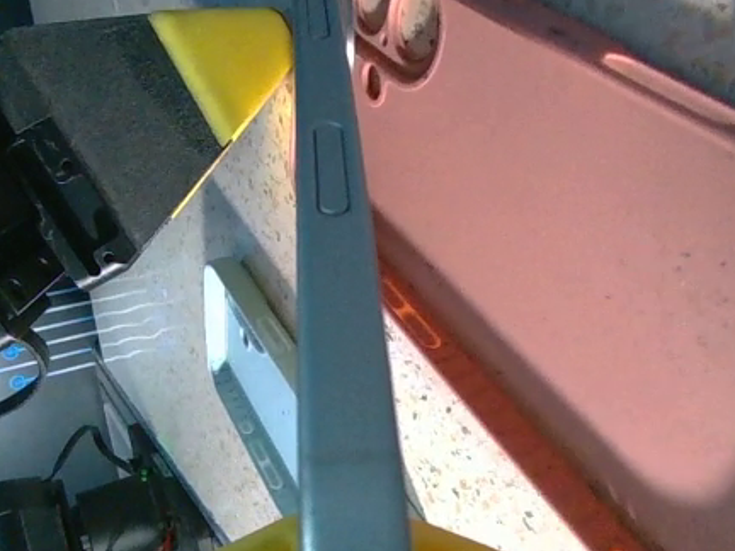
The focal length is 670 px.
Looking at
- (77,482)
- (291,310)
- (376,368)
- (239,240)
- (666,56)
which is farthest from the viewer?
(77,482)

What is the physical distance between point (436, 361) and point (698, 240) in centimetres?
6.1

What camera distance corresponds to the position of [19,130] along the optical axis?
0.164 m

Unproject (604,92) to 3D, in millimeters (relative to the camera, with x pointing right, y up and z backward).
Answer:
(31, 24, -88)

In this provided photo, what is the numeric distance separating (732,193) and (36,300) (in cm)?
15.2

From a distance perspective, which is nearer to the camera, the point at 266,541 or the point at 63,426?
the point at 266,541

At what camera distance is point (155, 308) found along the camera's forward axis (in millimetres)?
420

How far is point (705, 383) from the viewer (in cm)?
8.4

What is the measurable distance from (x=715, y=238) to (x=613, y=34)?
0.132 feet

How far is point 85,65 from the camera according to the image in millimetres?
159

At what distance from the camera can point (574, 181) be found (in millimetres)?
94

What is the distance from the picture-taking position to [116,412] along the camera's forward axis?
2.302 ft

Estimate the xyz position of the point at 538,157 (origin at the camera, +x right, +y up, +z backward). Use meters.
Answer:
(0.025, 0.017, -0.099)

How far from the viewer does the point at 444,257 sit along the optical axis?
126 millimetres

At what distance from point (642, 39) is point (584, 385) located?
0.052m

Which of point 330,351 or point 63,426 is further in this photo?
point 63,426

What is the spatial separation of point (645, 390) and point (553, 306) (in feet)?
0.061

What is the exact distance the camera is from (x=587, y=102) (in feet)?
0.295

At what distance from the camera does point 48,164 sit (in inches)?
6.61

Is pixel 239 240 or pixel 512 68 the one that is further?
pixel 239 240

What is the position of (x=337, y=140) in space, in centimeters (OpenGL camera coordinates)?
(-0.4, 1.7, -8.6)

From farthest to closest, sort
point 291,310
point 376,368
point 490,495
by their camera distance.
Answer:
point 291,310
point 490,495
point 376,368

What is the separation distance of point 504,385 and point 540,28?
0.061 m
